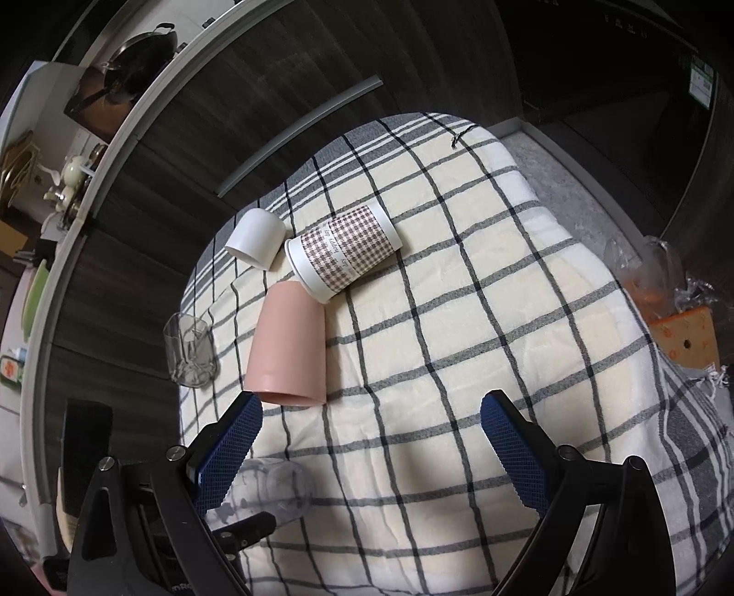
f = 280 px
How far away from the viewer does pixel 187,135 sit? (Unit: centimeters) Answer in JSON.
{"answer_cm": 51.5}
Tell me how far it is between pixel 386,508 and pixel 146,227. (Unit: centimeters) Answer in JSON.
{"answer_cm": 102.0}
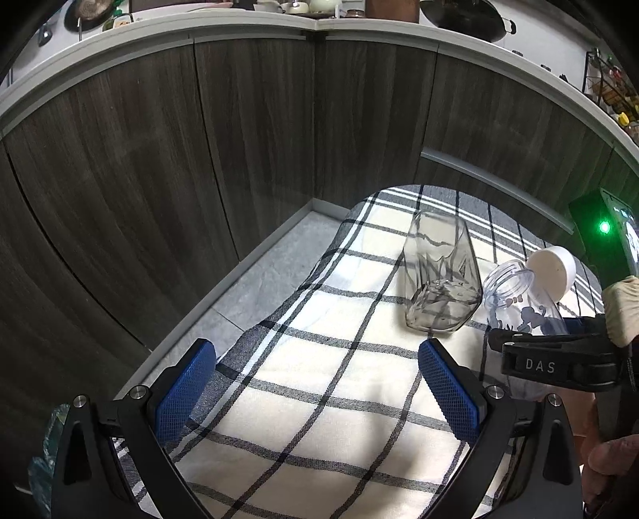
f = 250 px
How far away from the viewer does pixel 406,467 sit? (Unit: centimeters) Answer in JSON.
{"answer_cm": 12.3}
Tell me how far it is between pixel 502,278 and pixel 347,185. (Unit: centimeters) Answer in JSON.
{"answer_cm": 78.3}
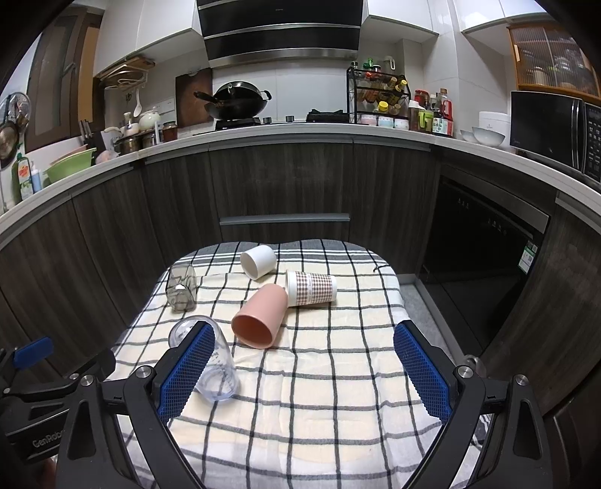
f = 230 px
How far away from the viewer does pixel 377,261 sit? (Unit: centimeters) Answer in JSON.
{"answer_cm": 57.2}
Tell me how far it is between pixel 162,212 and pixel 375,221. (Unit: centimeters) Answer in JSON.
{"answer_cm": 100.9}
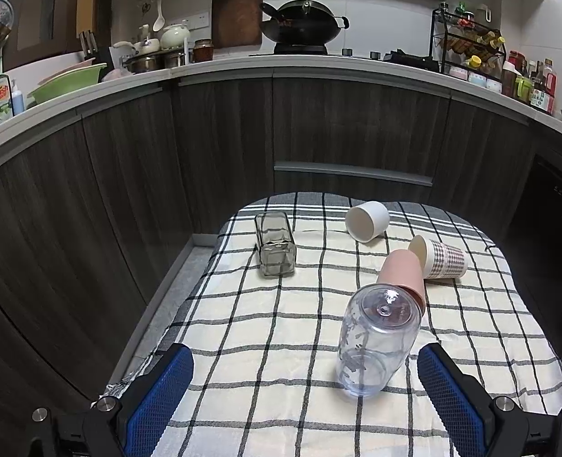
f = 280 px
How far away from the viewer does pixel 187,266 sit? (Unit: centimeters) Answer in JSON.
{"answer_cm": 117.3}
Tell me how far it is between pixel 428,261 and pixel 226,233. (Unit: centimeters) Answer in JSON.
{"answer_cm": 36.4}
